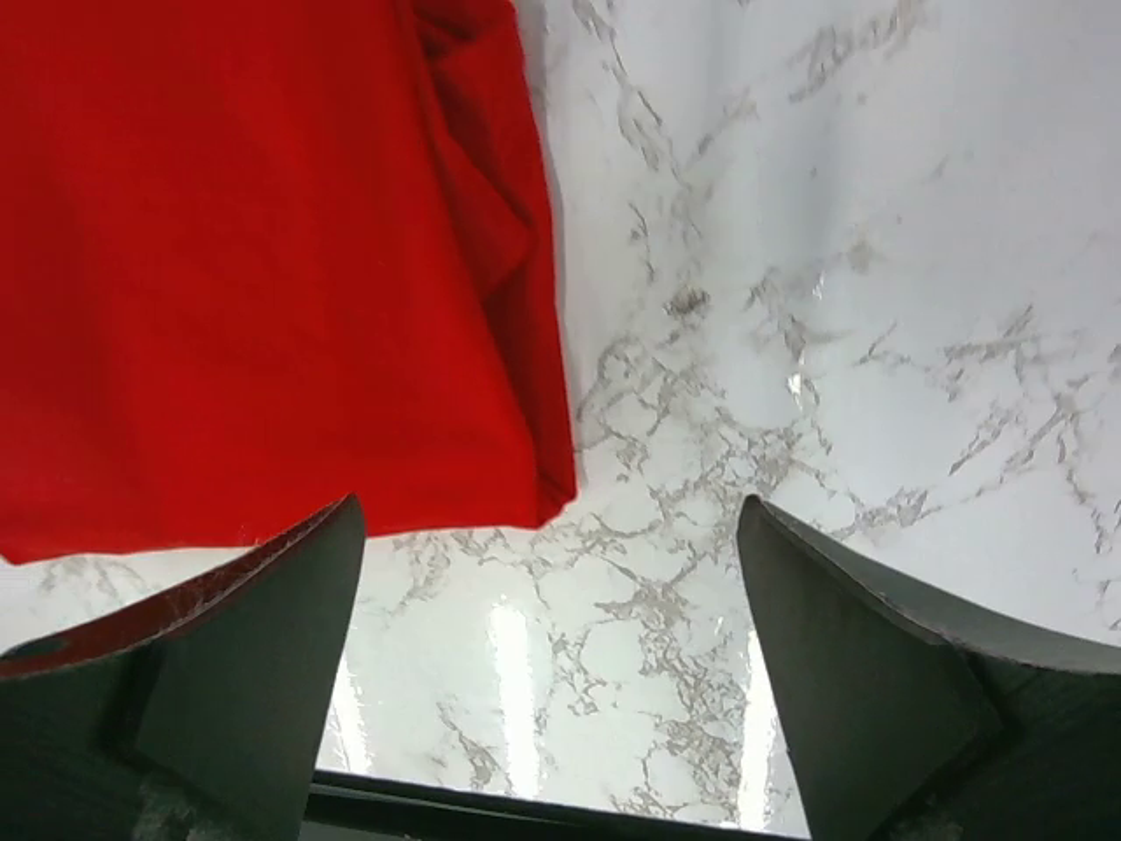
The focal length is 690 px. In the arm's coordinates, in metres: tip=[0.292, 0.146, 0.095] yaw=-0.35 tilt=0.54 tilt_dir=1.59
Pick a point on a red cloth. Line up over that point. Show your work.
Red cloth: at (277, 305)
Spot straight below the gripper: (604, 397)
Error right in the image ≈ -0.105 m
Error up in the image ≈ 0.030 m
Image right, in the arm's axes = (cos(yaw), sin(yaw)) = (cos(-0.35), sin(-0.35)) = (0.939, -0.343)
Image up, in the arm's axes = (-sin(yaw), cos(yaw)) = (0.343, 0.939)
Move = error right × image right + error up × image up = -0.105 × (0.939, -0.343) + 0.030 × (0.343, 0.939) = (-0.088, 0.064) m
Target = tip + move = (0.292, 0.146) + (-0.088, 0.064) = (0.204, 0.210) m
Distance to move = √((-0.088)² + 0.064²) = 0.109 m
Already lined up (within 0.02 m)? 0.109 ≥ 0.02, so no
